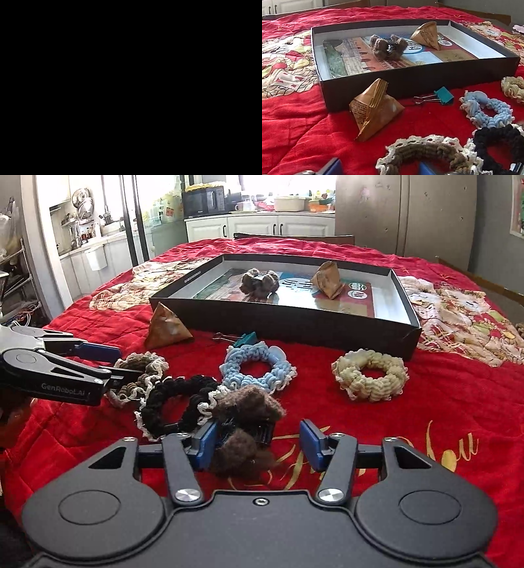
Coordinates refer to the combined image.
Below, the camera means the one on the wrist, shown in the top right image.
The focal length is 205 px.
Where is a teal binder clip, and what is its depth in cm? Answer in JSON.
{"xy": [442, 96], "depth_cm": 24.1}
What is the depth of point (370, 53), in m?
0.33
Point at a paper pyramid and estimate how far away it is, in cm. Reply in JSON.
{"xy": [426, 36], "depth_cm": 35.3}
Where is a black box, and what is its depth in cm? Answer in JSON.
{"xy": [438, 74], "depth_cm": 24.0}
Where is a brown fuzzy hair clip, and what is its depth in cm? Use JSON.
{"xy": [388, 45], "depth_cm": 29.8}
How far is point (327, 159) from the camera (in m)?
0.17
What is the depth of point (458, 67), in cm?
24.5
